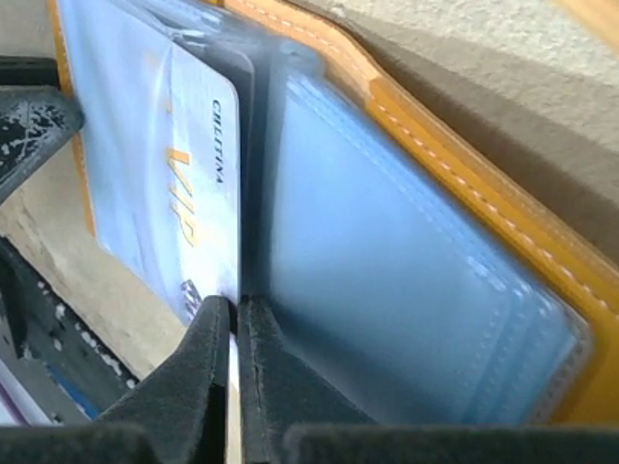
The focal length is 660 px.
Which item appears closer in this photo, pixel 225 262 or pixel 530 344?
pixel 530 344

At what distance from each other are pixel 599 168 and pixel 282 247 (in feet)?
0.199

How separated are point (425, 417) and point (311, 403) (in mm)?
42

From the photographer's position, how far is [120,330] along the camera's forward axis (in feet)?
0.833

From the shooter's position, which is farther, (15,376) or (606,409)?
(15,376)

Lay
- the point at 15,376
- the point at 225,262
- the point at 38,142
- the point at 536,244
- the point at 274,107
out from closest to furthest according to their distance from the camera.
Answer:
the point at 536,244
the point at 274,107
the point at 225,262
the point at 38,142
the point at 15,376

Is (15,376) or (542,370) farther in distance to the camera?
(15,376)

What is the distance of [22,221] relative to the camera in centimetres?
27.8

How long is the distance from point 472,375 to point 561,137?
0.039 metres

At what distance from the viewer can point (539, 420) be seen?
10.4cm

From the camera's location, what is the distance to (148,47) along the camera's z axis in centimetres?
13.2

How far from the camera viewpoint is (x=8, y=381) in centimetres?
42.0

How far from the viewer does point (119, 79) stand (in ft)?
0.479

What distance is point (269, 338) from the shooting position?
0.113 m

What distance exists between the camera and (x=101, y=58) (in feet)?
0.486

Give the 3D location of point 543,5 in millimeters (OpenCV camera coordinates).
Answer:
(30, -30, 90)

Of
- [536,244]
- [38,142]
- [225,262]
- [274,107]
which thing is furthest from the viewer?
[38,142]

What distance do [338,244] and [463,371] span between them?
0.030 meters

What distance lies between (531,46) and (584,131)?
0.014 metres

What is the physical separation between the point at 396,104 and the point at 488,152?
0.63 inches

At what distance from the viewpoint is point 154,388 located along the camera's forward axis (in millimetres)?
89

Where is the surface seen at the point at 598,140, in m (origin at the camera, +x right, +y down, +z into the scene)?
(0.038, -0.012, 0.093)

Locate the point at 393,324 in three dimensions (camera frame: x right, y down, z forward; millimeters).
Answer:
(14, 16, 118)
